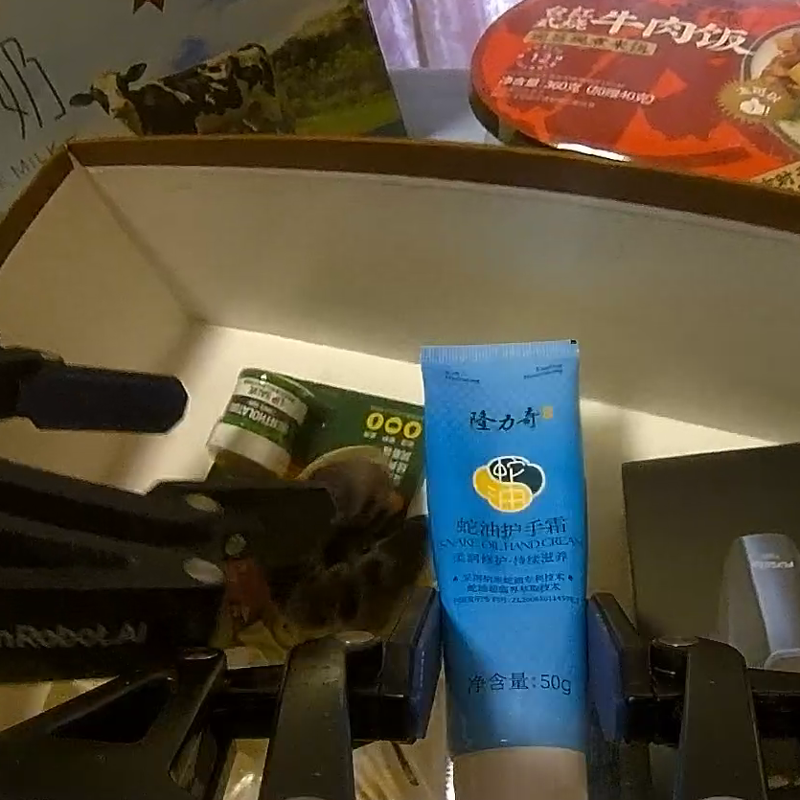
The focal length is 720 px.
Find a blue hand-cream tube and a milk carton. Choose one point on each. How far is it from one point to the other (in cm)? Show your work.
Blue hand-cream tube: at (500, 484), depth: about 14.6 cm
Milk carton: at (63, 60), depth: about 22.6 cm
Offset in the image plane: about 24.4 cm
Depth offset = 22.6 - 14.6 = 8.0 cm
Total distance = sqrt(offset in the image plane^2 + depth offset^2) = sqrt(24.4^2 + 8.0^2) = 25.7 cm
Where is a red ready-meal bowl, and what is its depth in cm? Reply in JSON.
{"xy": [754, 91], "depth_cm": 19.9}
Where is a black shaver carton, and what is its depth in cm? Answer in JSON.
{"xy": [765, 522], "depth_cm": 18.1}
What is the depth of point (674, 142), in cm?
19.4
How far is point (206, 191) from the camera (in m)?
0.211
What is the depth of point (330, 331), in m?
0.272
